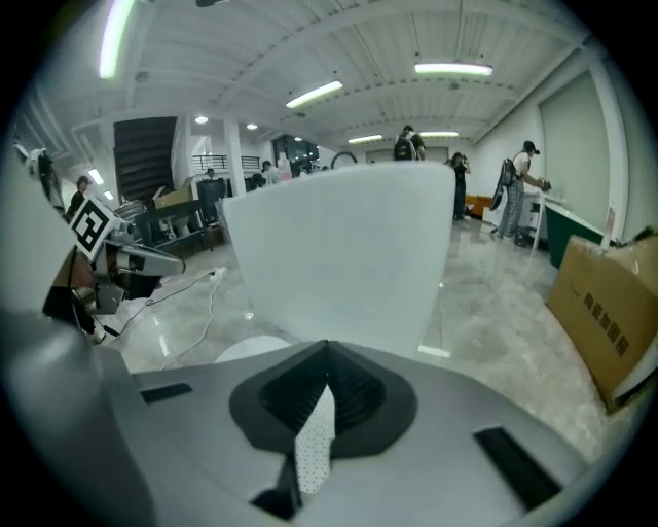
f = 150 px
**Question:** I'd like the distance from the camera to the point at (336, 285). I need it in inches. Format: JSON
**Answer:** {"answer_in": 15.1}

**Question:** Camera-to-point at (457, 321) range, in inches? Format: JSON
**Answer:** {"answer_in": 23.7}

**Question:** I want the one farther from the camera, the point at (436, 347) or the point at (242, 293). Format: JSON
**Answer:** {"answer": "point at (242, 293)"}

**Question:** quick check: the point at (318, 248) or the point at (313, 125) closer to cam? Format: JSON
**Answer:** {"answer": "point at (318, 248)"}

